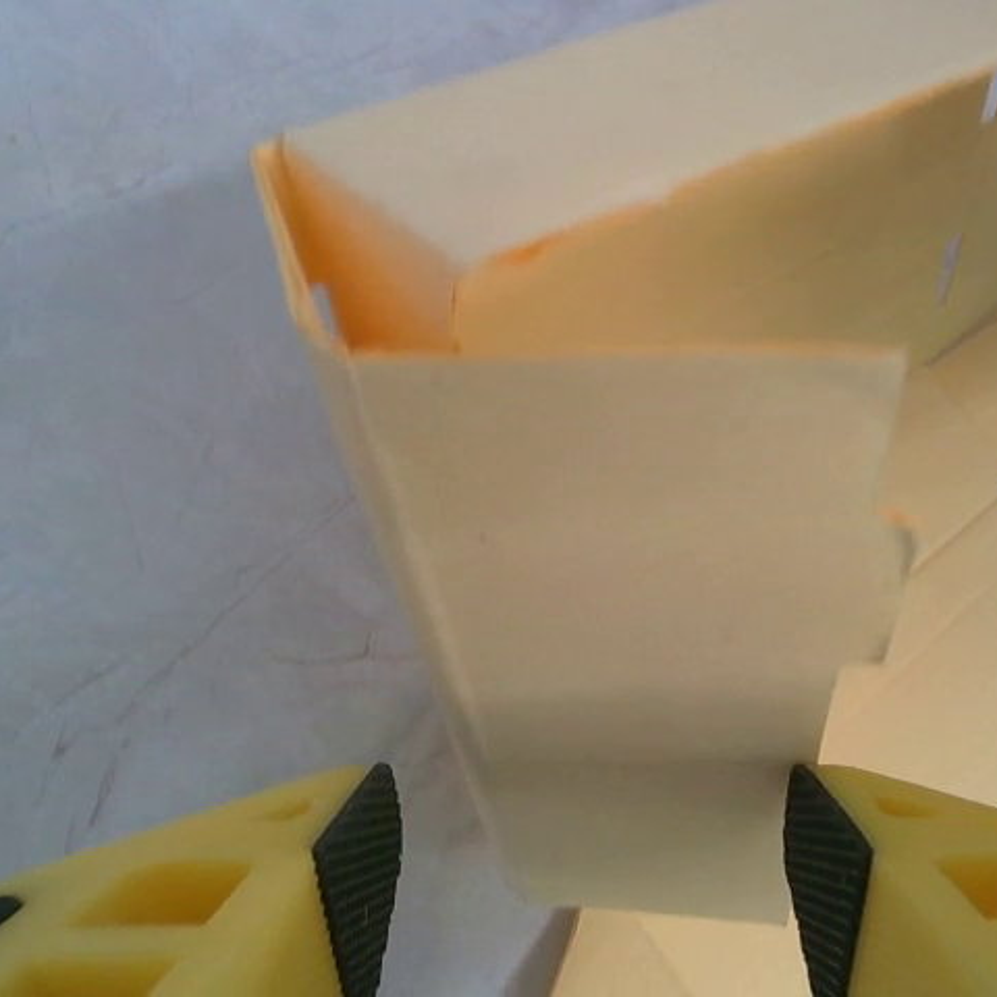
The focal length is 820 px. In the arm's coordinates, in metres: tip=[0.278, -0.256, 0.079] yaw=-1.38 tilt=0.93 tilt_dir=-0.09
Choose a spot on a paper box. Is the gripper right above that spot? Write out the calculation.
Paper box: at (599, 551)
Where the gripper would land: (581, 811)
Offset right in the picture ≈ -0.011 m (measured in the arm's xy plane; from this camera angle, the point appears right of the landing spot)
Offset up in the picture ≈ 0.019 m
Picture right, in the arm's axes = (cos(yaw), sin(yaw)) = (cos(-1.38), sin(-1.38)) = (0.190, -0.982)
Picture up, in the arm's axes = (-sin(yaw), cos(yaw)) = (0.982, 0.190)
Move = offset right * picture right + offset up * picture up = -0.011 * (0.190, -0.982) + 0.019 * (0.982, 0.190) = (0.017, 0.014) m
New position = tip + move = (0.278, -0.256) + (0.017, 0.014) = (0.295, -0.242) m
Length of the move = sqrt(0.017^2 + 0.014^2) = 0.022 m
Lined up (within 0.02 m)? 0.022 >= 0.02, so no
